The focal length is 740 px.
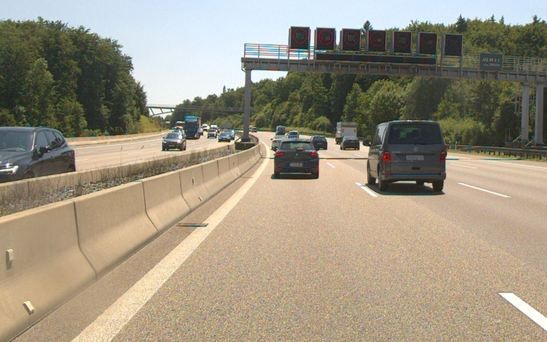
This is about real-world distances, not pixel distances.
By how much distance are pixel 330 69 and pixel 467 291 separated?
4774cm

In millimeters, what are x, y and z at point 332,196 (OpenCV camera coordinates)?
(1517, 627, 18938)

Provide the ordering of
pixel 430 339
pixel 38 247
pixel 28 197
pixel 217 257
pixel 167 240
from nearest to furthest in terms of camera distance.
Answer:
pixel 430 339 < pixel 38 247 < pixel 217 257 < pixel 28 197 < pixel 167 240

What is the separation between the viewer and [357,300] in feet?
23.3

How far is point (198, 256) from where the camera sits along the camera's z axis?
9.56 metres

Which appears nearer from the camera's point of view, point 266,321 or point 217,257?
point 266,321

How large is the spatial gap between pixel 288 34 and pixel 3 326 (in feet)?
162

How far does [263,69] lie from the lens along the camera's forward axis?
5443cm

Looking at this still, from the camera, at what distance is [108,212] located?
9.19 meters

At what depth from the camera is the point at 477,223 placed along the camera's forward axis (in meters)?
13.2

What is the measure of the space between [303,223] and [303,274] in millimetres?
4873

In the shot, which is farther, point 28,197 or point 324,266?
point 28,197

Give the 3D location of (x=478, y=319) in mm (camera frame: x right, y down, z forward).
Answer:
(1767, 1216, 6302)

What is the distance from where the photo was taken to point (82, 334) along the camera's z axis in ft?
19.2

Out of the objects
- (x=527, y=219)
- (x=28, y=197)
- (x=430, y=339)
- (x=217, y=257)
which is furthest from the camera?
(x=527, y=219)

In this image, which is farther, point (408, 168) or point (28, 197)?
point (408, 168)

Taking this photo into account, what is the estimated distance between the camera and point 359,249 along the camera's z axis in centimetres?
1012

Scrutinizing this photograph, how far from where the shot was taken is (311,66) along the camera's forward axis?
54.4 meters

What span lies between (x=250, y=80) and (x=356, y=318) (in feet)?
160

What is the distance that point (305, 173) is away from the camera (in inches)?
1043

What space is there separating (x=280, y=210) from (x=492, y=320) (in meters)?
9.43

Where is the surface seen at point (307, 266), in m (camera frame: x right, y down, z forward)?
(0.41, 1.08, 8.80)

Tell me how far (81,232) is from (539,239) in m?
6.85
